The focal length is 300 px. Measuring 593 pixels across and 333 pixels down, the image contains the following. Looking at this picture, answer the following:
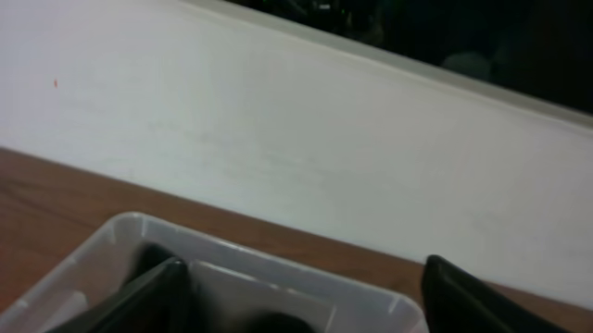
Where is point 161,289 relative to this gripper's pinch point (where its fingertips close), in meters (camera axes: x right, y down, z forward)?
(-0.042, 0.005, -0.002)

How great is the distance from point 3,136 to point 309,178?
61.8 cm

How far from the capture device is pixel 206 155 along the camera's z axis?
58.0cm

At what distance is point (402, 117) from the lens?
0.52 metres

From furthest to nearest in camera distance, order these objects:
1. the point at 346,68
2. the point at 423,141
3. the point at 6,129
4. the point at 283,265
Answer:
the point at 6,129 > the point at 423,141 > the point at 346,68 > the point at 283,265

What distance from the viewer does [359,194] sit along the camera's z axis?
1.947 feet

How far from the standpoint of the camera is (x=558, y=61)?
559mm

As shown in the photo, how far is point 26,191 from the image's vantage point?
0.52 metres

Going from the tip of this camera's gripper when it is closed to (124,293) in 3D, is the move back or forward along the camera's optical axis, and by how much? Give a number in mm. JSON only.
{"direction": "back", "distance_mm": 18}

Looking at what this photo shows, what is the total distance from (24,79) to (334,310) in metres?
0.66

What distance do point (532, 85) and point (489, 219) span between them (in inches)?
10.73

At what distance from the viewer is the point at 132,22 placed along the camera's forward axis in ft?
1.59

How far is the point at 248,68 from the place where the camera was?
0.50 metres

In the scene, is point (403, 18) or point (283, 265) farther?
point (403, 18)

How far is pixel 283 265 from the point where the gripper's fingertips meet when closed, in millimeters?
290

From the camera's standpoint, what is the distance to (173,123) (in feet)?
1.82

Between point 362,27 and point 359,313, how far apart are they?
0.47 m

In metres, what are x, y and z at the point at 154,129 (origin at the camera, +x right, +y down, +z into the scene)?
(-0.271, -0.070, 0.565)

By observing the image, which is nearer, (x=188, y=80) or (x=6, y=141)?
(x=188, y=80)

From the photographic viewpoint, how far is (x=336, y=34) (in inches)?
21.39

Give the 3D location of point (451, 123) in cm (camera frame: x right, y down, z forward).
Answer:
(26.6, -7.6, 51.8)

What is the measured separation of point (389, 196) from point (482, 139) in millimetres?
192

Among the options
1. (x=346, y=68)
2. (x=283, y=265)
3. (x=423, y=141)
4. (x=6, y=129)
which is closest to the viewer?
(x=283, y=265)

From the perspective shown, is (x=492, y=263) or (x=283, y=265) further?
(x=492, y=263)

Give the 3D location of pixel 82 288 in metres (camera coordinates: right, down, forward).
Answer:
(-0.213, 0.120, 0.294)

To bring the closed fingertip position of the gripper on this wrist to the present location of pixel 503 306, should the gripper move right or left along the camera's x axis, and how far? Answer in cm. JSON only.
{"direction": "right", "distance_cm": 4.5}

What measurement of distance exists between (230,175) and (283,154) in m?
0.12
